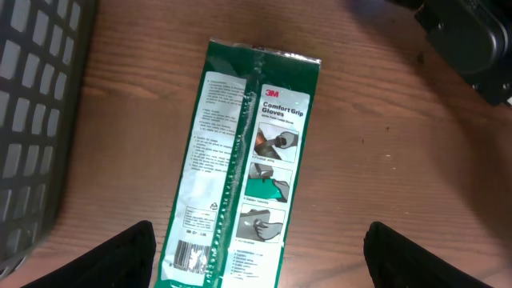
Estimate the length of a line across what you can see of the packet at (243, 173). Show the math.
True size ≈ 14.0 cm
Endpoints: (183, 162), (297, 184)
Size in the image = sqrt((297 - 183)^2 + (184 - 162)^2) = 116 px
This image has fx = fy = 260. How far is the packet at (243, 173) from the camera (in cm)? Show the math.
Depth = focal length * true size / size in the image = 260 * 14.0 / 116 = 31.4 cm
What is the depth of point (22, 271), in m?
0.293
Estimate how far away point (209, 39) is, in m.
0.325
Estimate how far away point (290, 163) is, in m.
0.319
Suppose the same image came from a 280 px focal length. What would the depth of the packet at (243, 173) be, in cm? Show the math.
Depth = focal length * true size / size in the image = 280 * 14.0 / 116 = 33.8 cm
